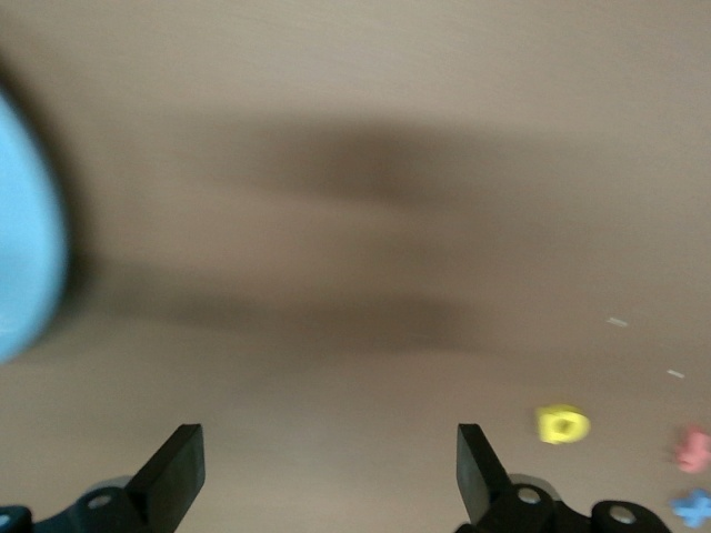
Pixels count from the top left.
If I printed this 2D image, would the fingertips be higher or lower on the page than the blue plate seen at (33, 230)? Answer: lower
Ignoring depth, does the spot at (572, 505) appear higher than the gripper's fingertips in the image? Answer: no
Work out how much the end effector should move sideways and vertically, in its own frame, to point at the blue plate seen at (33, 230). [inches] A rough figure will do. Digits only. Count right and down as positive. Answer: -6, -3
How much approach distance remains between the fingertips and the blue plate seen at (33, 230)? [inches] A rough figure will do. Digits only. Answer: 2
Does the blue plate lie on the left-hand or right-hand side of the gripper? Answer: left
